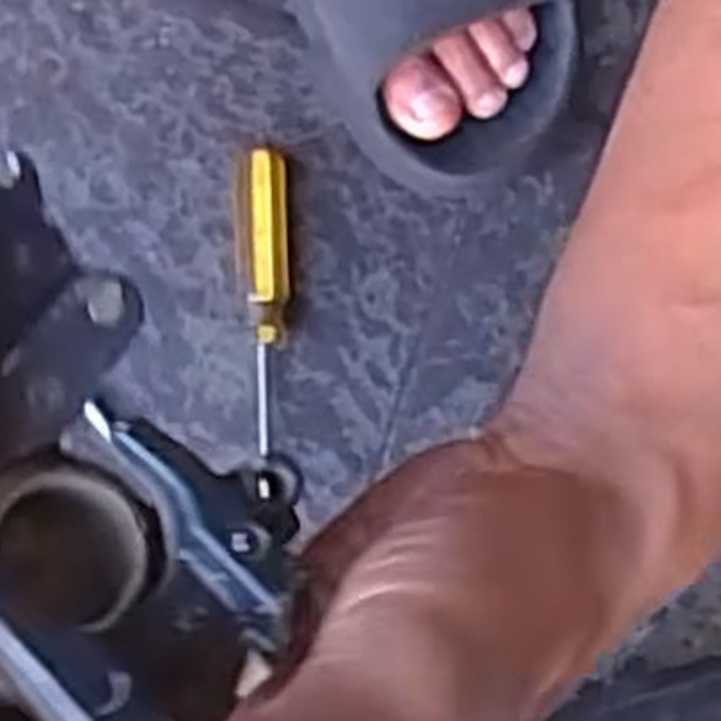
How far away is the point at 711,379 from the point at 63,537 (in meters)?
0.144

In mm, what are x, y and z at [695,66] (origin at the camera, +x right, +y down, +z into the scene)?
(80, -71, 344)

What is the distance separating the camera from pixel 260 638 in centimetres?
27.6

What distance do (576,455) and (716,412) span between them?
31 mm

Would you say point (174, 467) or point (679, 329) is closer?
point (174, 467)

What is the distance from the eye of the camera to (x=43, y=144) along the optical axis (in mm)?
619

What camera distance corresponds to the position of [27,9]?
0.633 meters

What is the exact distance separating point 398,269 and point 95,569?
1.093 feet

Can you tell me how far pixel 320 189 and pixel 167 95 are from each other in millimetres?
81

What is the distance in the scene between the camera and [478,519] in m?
0.277

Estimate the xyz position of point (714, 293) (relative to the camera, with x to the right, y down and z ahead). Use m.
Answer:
(0.077, -0.015, 0.314)

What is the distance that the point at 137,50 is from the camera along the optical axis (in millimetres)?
633

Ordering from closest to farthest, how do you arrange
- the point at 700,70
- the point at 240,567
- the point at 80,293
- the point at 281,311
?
the point at 240,567 → the point at 80,293 → the point at 700,70 → the point at 281,311

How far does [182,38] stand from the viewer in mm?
636

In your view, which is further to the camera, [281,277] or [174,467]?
[281,277]

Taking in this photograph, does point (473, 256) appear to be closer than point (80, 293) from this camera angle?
No

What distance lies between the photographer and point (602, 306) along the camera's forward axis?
12.82 inches

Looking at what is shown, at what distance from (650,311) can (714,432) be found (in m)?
0.032

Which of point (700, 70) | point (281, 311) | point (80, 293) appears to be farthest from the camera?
point (281, 311)

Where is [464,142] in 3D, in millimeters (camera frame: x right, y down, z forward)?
(45, -94, 615)

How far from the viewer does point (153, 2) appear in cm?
63.7

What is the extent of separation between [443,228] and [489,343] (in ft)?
0.182

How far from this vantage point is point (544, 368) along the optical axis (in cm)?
32.5
